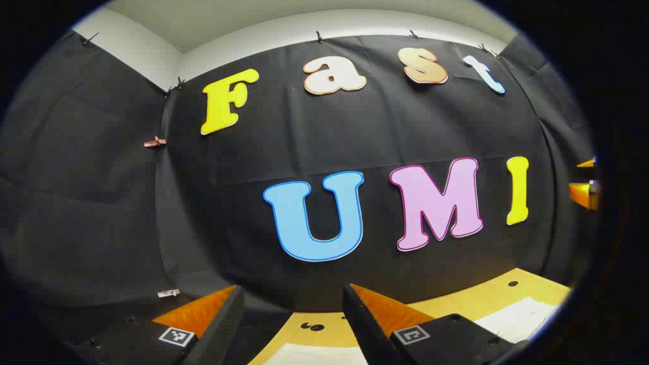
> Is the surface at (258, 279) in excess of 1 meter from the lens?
no
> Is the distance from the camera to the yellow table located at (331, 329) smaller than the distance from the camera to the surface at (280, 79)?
yes
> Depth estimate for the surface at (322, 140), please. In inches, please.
approx. 26.0 inches
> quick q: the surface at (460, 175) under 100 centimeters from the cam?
yes
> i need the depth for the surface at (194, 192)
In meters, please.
approx. 0.734 meters
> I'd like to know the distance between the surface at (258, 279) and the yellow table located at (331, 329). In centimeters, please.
approx. 36.8 centimeters
